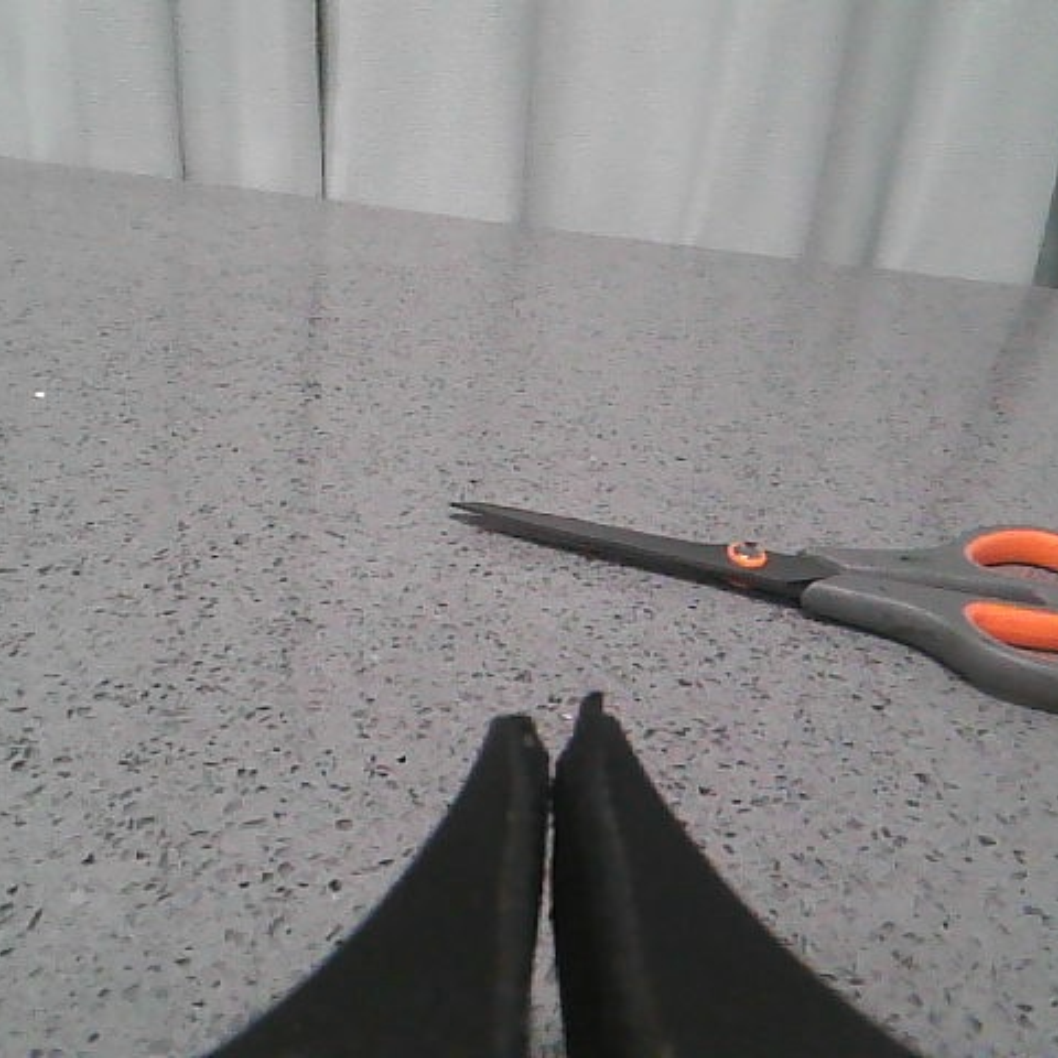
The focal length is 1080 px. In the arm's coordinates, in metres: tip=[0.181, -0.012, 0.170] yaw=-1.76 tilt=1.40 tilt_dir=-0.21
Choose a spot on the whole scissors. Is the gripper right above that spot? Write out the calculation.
Whole scissors: at (889, 602)
Spot straight below the gripper: below the picture
Error right in the picture ≈ 0.095 m
Error up in the picture ≈ 0.137 m
Picture right, in the arm's axes = (cos(yaw), sin(yaw)) = (cos(-1.76), sin(-1.76)) = (-0.188, -0.982)
Picture up, in the arm's axes = (-sin(yaw), cos(yaw)) = (0.982, -0.188)
Move = error right × picture right + error up × picture up = 0.095 × (-0.188, -0.982) + 0.137 × (0.982, -0.188) = (0.117, -0.119) m
Target = tip + move = (0.181, -0.012) + (0.117, -0.119) = (0.298, -0.131) m
Distance to move = √(0.117² + (-0.119)²) = 0.167 m
Lined up (within 0.02 m)? 0.167 ≥ 0.02, so no
